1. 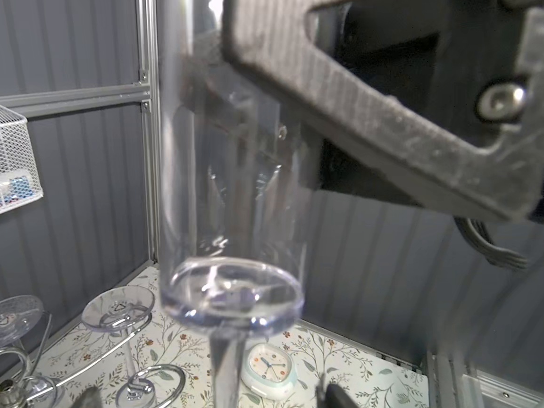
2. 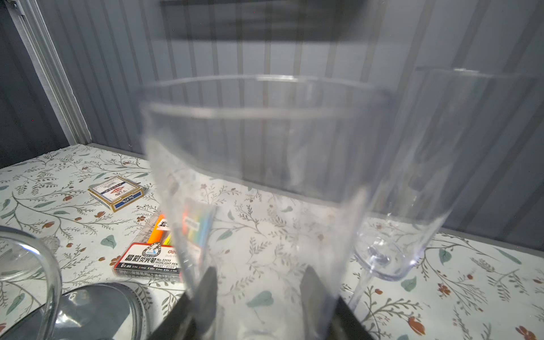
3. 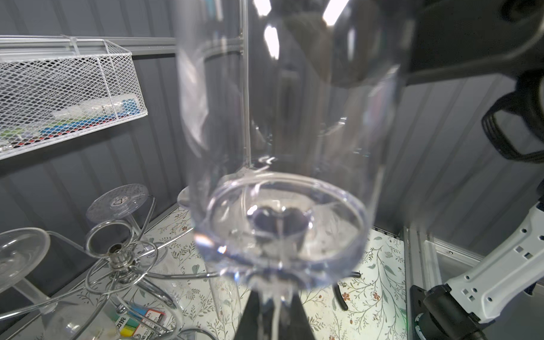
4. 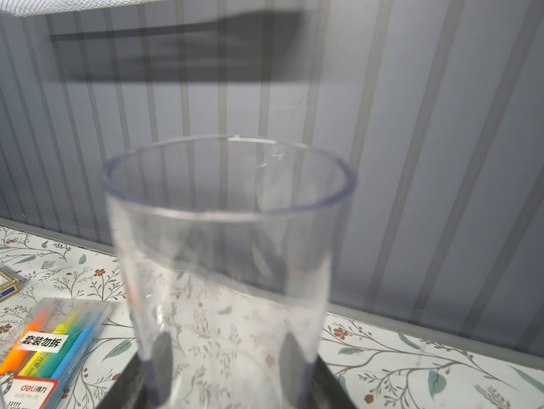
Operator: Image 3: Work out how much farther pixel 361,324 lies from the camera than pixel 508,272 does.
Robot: around 13.9 cm
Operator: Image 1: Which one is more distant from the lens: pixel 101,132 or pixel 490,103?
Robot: pixel 101,132
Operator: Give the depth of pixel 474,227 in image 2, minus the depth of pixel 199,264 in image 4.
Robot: 29.1 cm
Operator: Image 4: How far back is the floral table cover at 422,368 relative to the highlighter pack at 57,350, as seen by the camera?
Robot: around 7.1 cm
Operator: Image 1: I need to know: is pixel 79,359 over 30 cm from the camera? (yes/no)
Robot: yes
